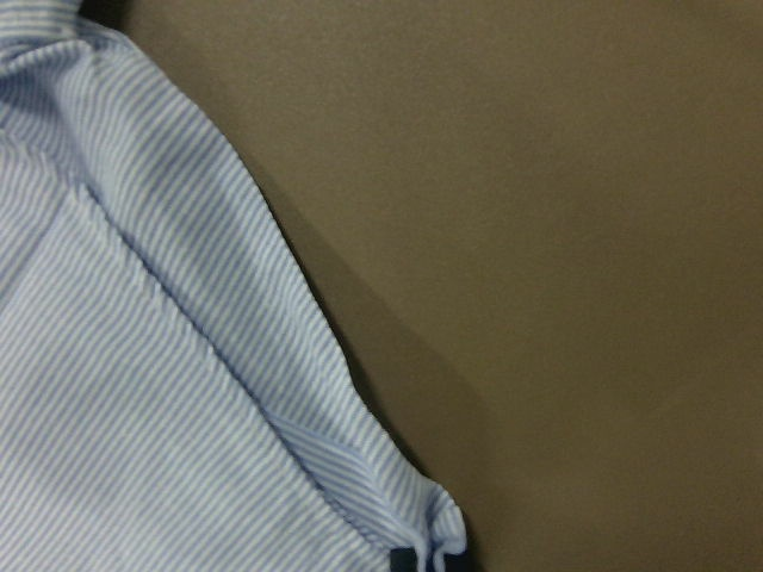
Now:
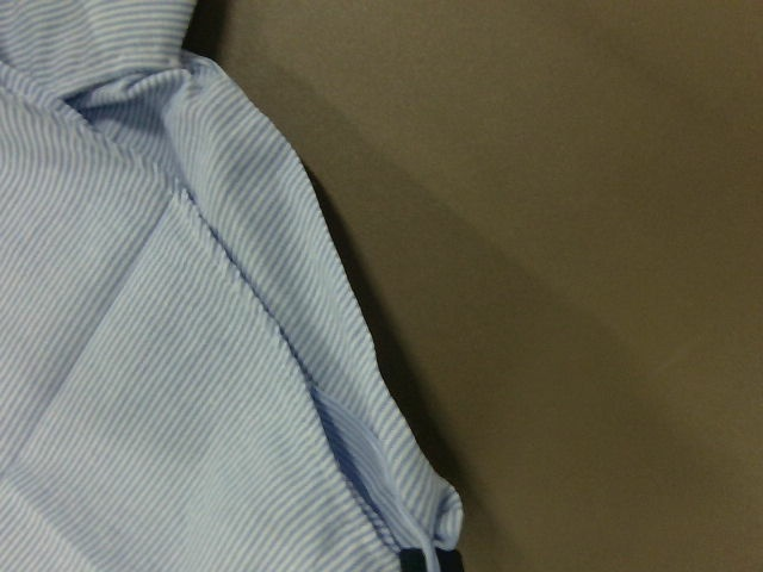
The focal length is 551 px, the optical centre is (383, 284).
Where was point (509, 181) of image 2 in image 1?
[470, 187]
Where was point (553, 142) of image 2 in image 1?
[524, 140]
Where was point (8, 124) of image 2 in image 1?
out of view
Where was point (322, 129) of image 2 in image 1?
[249, 118]
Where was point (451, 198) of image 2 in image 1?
[401, 205]
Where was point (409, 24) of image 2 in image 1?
out of view
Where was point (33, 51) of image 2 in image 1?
out of view
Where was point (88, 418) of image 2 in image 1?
out of view
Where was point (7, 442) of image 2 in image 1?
out of view
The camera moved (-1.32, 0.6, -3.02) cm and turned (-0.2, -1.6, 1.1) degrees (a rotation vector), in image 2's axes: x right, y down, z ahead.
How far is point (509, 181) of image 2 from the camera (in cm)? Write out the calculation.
Match in image 1: (470, 187)
Lens distortion: small
Corrected for the turn = (470, 187) rotated by (0.2, 1.6, -1.1) degrees = (484, 183)
Parallax in x = 484 - 509 = -25 px
Pixels from centre = 484 - 383 = 101 px
Depth = (focal length · move right - pixels from centre · move ahead) / parallax = (551 · (-1.32) - 101 · (-3.02)) / (-25) = (-727.32 - (-305.02)) / (-25) = -422.3 / (-25) = 16.9 cm
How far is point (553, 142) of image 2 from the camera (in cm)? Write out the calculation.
Match in image 1: (524, 140)
Lens distortion: small
Corrected for the turn = (524, 140) rotated by (0.2, 1.6, -1.1) degrees = (538, 134)
Parallax in x = 538 - 553 = -15 px
Pixels from centre = 538 - 383 = 155 px
Depth = (focal length · move right - pixels from centre · move ahead) / parallax = (551 · (-1.32) - 155 · (-3.02)) / (-15) = (-727.32 - (-468.1)) / (-15) = -259.22 / (-15) = 17.3 cm
